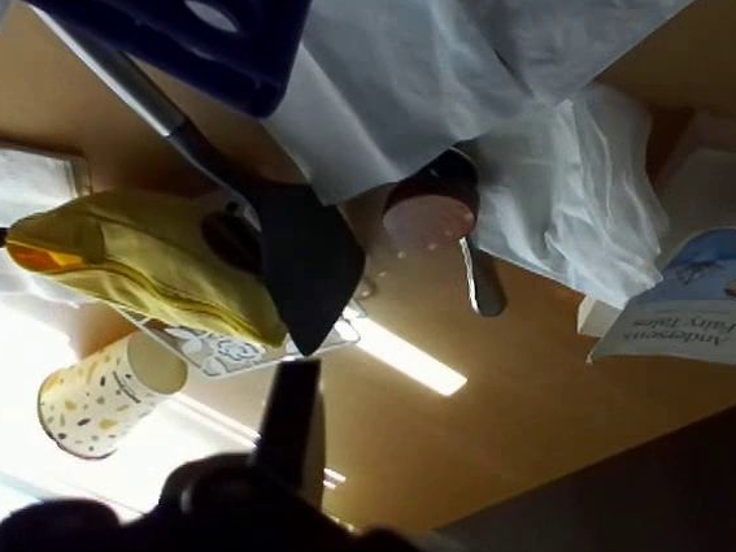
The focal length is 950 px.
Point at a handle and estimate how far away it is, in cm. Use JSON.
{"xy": [486, 292], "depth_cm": 69.5}
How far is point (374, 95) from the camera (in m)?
0.553
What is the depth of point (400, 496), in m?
0.989
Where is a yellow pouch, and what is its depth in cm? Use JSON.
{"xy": [117, 244], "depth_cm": 61.9}
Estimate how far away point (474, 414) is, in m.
0.847
